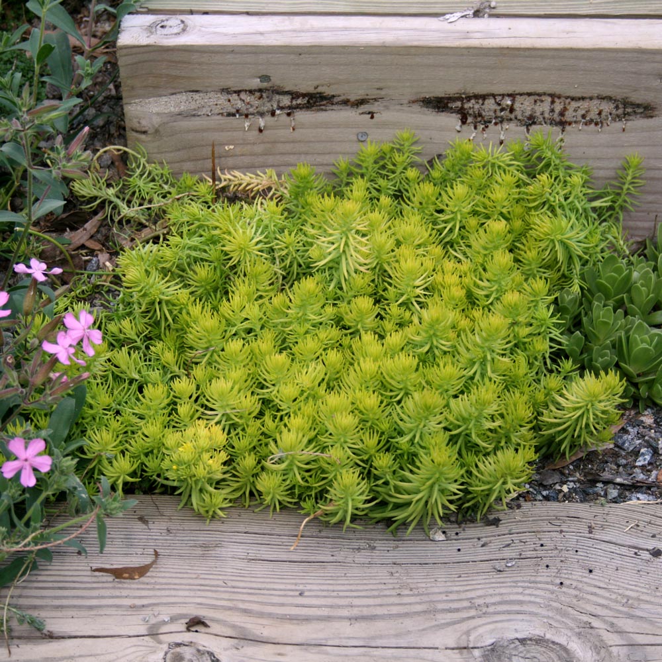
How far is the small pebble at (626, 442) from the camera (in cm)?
119.2
